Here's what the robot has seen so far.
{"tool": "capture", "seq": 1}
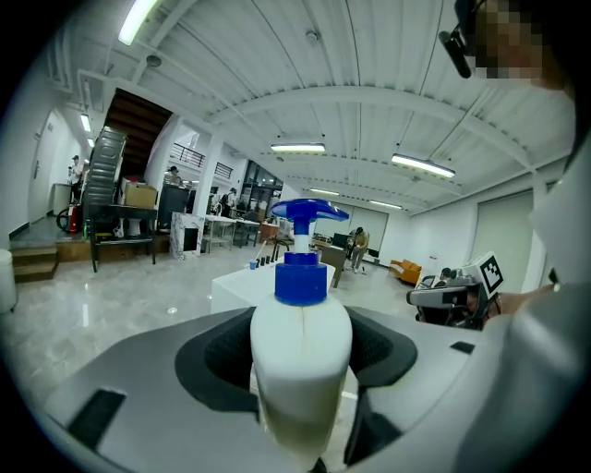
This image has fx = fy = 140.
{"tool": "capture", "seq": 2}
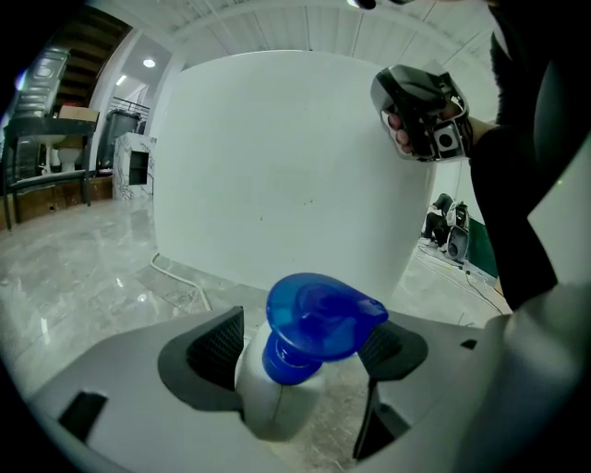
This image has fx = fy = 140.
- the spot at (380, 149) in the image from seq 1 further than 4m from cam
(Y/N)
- N.
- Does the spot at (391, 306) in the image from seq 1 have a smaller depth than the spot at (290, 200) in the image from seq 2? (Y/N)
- N.
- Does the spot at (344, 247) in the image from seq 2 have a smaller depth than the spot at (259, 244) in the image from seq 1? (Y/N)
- Y.
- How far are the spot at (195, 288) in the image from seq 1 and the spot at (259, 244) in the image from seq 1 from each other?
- 3.36m.
